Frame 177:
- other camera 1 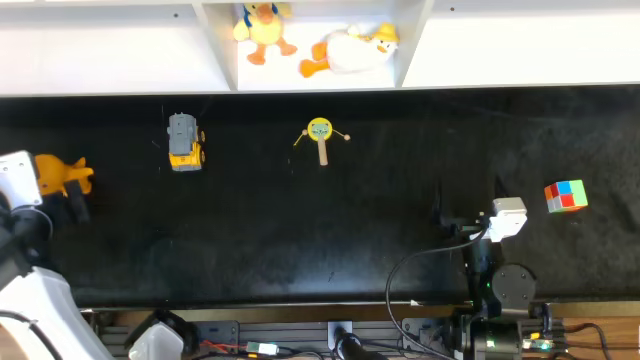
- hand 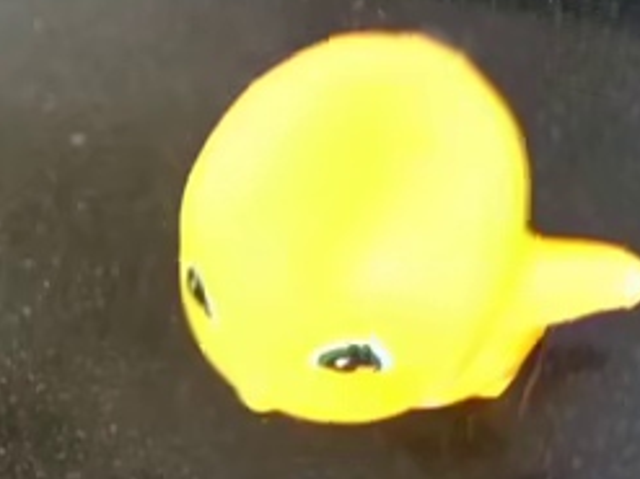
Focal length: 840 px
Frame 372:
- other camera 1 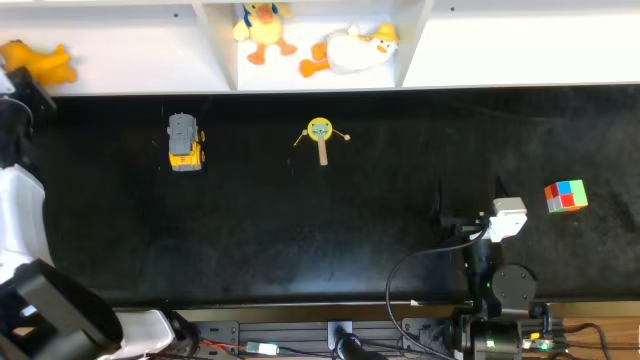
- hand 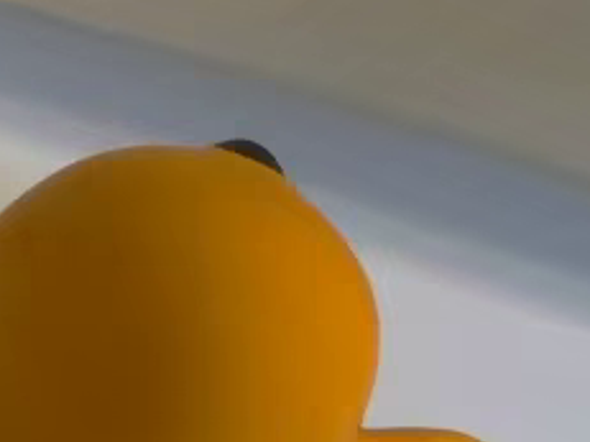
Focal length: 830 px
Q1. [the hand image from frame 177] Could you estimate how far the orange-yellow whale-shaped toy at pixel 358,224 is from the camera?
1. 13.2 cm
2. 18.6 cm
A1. 1.

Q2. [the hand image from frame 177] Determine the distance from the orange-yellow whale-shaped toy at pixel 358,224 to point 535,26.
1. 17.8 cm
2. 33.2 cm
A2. 1.

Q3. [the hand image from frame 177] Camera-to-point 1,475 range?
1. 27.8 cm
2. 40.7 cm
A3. 1.

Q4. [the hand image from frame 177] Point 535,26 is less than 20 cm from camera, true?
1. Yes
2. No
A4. 2.

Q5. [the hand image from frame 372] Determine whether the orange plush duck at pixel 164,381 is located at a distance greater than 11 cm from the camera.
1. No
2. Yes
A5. 1.

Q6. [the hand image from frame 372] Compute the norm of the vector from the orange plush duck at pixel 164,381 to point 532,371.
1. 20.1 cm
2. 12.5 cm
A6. 1.

